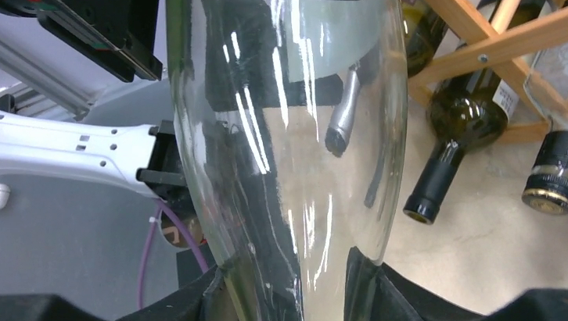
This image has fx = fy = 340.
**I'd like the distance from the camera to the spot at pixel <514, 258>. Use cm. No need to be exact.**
It's 32 centimeters away.

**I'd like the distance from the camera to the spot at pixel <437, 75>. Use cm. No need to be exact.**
It's 30 centimeters away.

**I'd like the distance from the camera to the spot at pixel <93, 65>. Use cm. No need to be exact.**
It's 60 centimeters away.

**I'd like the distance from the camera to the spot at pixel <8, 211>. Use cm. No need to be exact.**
It's 59 centimeters away.

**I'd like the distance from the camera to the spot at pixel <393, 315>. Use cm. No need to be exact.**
It's 8 centimeters away.

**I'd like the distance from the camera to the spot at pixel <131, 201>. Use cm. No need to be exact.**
It's 51 centimeters away.

